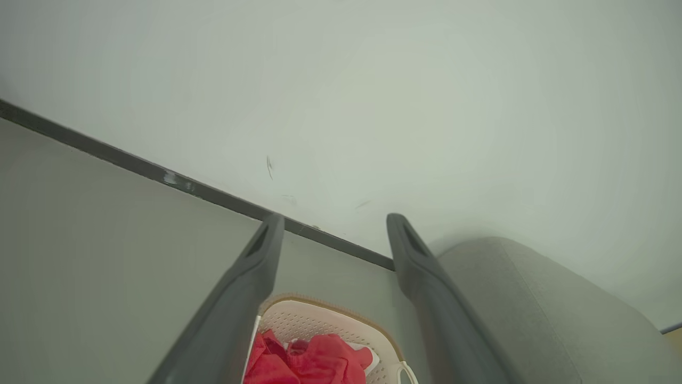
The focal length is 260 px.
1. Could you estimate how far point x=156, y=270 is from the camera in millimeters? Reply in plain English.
475 mm from the camera.
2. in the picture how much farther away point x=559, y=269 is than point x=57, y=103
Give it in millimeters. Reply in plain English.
Approximately 147 mm.
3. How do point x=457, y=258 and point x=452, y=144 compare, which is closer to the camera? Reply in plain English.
Point x=452, y=144 is closest.
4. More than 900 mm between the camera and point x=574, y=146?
No.
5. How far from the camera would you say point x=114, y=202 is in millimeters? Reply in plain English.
The depth is 514 mm.
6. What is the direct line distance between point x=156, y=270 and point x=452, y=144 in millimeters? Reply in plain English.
I get 640 mm.
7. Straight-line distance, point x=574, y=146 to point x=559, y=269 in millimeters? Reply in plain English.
roughly 315 mm
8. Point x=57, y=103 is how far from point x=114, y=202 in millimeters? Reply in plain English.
I get 235 mm.
